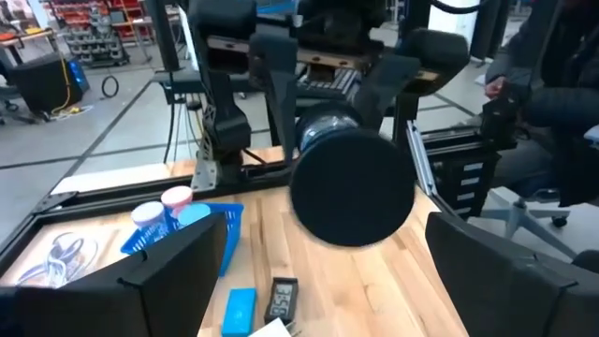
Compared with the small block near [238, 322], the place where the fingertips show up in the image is higher.
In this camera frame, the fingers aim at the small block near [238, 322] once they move down.
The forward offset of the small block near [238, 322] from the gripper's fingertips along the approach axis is 182 mm.
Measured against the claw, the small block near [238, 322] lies left.
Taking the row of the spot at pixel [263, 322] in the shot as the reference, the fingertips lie above it.
